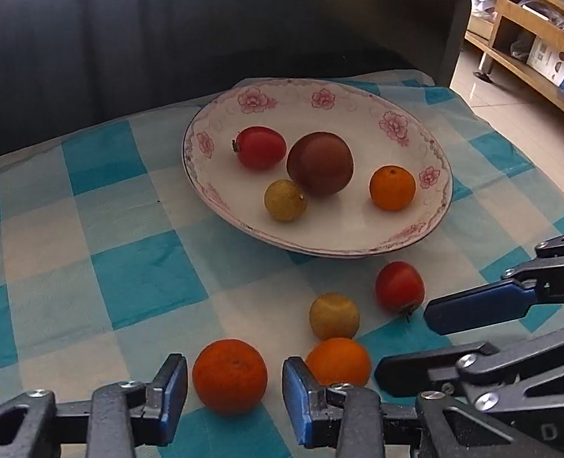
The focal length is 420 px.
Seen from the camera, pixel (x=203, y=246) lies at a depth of 9.9 inches.
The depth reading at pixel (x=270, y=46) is 13.2 inches.
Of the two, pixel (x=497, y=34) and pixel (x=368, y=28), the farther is pixel (x=497, y=34).
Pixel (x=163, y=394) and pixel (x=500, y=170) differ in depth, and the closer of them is pixel (x=163, y=394).
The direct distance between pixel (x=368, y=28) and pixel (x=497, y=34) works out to 42.6 inches.
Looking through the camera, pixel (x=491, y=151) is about 14.2 inches away.
